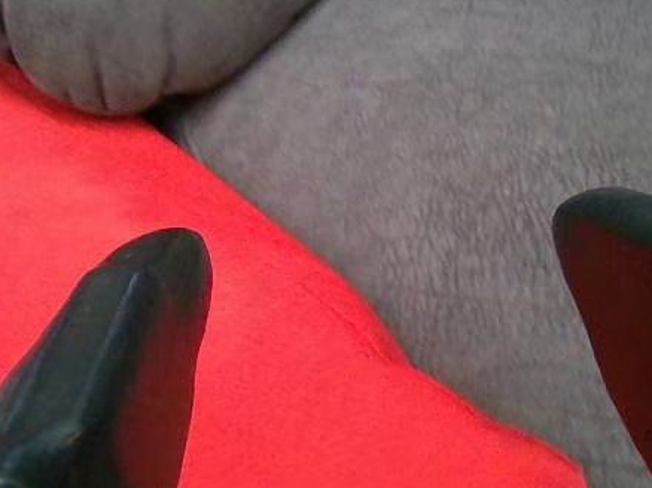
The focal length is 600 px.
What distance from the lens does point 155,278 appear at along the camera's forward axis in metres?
0.075

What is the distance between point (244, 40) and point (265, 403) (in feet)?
0.470

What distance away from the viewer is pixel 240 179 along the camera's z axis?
0.230 m

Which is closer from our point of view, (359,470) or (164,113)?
(359,470)

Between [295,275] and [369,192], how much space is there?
4.2 centimetres

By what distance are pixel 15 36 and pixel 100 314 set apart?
0.612ft

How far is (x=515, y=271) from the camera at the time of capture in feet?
0.594

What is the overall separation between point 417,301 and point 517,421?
0.045 m

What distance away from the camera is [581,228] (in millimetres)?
97

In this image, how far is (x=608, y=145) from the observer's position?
19.1 centimetres

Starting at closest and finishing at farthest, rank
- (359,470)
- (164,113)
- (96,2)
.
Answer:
(359,470)
(96,2)
(164,113)

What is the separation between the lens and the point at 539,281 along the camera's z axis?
0.178 m

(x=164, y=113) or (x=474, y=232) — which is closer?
(x=474, y=232)

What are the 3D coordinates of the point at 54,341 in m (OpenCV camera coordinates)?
(-0.029, 0.011, 0.064)

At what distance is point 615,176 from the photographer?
0.185m

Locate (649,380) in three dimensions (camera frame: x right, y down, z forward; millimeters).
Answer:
(42, 18, 78)

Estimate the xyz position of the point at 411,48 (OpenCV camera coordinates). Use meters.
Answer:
(0.033, -0.076, 0.234)

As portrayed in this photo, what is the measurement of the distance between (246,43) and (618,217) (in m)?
0.184

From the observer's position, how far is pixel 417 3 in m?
0.245

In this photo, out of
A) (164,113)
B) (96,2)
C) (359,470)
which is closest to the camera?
(359,470)

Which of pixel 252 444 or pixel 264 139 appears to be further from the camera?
pixel 264 139

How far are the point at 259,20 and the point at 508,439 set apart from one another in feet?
0.579

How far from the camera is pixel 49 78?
8.74 inches
